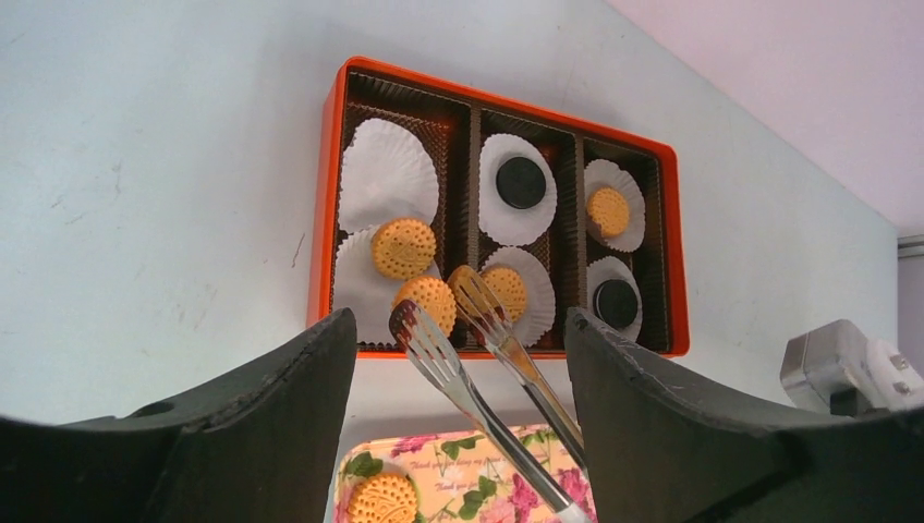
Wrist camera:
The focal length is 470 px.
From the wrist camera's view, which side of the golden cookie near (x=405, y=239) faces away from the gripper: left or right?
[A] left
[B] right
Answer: [A] left
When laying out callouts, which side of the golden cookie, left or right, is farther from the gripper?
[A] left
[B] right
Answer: [A] left
